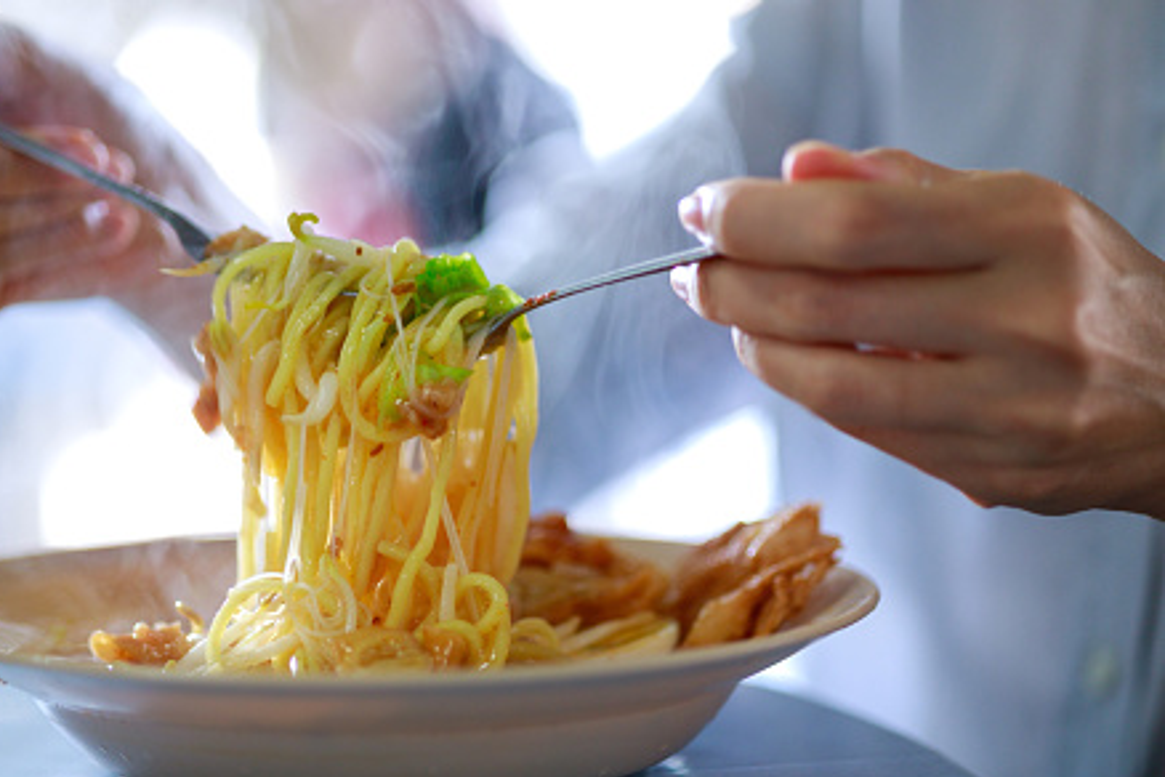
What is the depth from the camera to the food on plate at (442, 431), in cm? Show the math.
Opposite edges: (94, 632), (776, 632)
Real span across the line of sight ≈ 16.5 cm
Span in pixels = 776 - 94 = 682 px
Focal length ≈ 2290 px
Depth = focal length * real span / span in pixels = 2290 * 16.5 / 682 = 55.4 cm
